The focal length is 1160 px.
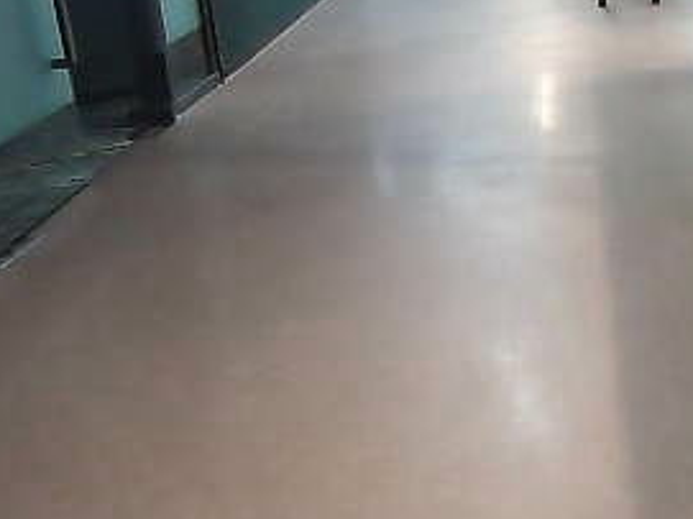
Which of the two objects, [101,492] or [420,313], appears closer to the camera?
[101,492]

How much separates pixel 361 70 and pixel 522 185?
1.435 metres

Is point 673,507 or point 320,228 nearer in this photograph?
point 673,507

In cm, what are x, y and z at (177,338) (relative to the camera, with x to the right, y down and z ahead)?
(-33.3, 15.9, 234.2)

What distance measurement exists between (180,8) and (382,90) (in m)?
0.706

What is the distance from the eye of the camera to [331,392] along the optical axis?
2062 mm

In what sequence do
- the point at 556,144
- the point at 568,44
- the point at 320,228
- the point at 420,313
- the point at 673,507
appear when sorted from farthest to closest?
1. the point at 568,44
2. the point at 556,144
3. the point at 320,228
4. the point at 420,313
5. the point at 673,507

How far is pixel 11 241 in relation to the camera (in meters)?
2.885

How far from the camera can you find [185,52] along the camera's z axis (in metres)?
3.974

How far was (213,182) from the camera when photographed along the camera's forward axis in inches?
127.75

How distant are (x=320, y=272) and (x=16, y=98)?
0.916m

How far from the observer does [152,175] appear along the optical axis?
3.367 metres

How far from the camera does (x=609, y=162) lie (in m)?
3.127

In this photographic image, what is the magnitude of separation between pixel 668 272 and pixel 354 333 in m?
0.695

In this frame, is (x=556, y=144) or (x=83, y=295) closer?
(x=83, y=295)

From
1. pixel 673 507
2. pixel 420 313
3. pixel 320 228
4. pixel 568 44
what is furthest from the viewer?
pixel 568 44

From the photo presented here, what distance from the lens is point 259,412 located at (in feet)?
6.644

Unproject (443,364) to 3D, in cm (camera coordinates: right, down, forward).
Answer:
(17.9, 19.3, 212.9)

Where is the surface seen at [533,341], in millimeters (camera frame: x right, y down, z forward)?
(355, 155, 2186)

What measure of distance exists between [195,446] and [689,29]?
3.335 metres

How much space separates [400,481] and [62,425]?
630mm

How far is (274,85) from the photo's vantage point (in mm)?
4223

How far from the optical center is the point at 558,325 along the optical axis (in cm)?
223.5
